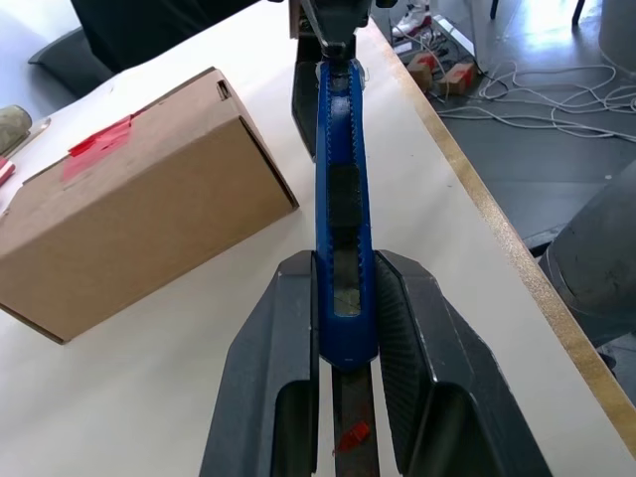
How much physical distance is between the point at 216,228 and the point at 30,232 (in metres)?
0.088

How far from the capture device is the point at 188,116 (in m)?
0.202

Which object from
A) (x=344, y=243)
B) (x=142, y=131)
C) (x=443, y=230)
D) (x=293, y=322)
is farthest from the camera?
(x=142, y=131)

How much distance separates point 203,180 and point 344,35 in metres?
0.099

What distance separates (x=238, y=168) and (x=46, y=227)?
0.094m

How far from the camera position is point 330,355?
0.278ft

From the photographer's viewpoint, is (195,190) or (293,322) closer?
(293,322)

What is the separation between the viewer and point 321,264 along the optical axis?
0.096 meters

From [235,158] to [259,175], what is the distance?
15mm

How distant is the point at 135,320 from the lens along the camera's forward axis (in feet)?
0.706

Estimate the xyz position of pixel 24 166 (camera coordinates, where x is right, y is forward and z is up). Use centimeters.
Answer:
(-43.8, 59.1, 11.0)

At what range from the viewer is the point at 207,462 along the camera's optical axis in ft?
0.168

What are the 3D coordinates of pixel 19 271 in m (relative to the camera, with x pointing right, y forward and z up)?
(-0.143, 0.190, -0.016)

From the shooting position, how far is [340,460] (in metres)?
0.078

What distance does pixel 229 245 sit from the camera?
0.699ft

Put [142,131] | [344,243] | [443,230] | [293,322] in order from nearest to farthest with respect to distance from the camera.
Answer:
[293,322]
[344,243]
[443,230]
[142,131]

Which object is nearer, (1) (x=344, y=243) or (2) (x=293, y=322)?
(2) (x=293, y=322)

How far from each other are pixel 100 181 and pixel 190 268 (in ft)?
0.205

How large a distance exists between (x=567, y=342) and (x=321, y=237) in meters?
0.080

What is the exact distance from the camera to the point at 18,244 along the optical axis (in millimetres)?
183

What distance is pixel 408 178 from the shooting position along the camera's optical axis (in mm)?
196

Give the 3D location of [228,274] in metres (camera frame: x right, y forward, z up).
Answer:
(-0.045, 0.208, -0.019)

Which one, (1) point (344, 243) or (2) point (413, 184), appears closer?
(1) point (344, 243)
